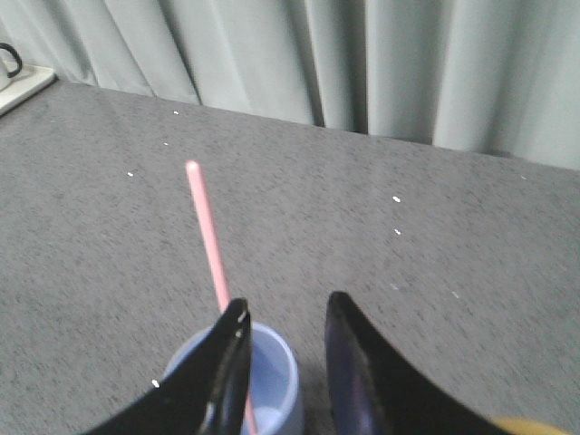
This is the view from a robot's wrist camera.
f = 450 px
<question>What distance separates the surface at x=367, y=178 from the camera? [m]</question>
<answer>Along the camera's viewing axis, the surface at x=367, y=178 is 0.513 metres out.</answer>
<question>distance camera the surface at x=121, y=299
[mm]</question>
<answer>The range from the camera to the surface at x=121, y=299 is 446 millimetres.</answer>
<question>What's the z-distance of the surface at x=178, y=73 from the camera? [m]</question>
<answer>Relative to the camera, the surface at x=178, y=73 sits at a depth of 0.660 metres.</answer>
